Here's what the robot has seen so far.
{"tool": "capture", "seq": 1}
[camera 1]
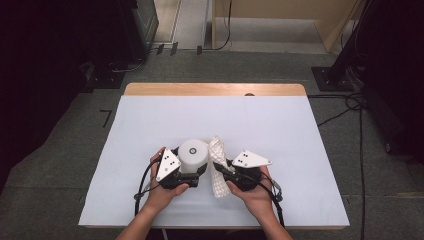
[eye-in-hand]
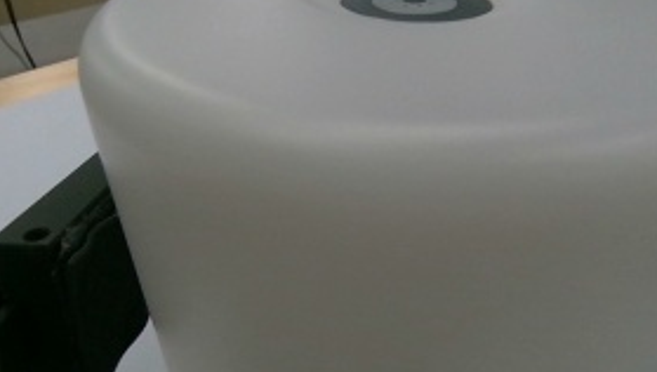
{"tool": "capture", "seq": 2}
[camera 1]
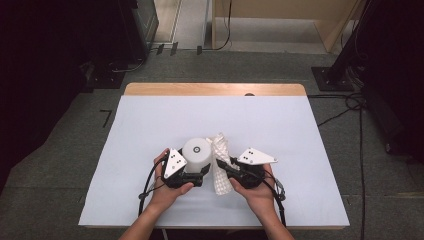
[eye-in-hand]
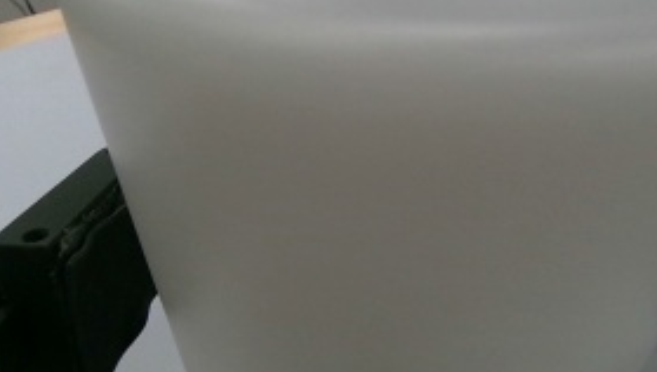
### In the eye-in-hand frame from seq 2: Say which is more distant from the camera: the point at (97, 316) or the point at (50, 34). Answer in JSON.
{"value": "point at (50, 34)"}

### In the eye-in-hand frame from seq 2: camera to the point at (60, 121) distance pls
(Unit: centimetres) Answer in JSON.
{"value_cm": 27.7}

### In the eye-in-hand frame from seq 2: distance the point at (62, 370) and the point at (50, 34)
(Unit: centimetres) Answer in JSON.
{"value_cm": 36.6}

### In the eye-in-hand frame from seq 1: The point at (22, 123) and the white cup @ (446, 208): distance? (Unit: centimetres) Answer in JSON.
{"value_cm": 36.2}

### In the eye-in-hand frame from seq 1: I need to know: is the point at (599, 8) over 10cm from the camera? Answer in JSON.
{"value": false}

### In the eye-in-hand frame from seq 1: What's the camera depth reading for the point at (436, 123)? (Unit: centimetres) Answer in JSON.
{"value_cm": 4.3}

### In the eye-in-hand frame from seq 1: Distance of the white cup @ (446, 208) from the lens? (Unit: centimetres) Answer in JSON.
{"value_cm": 4.2}

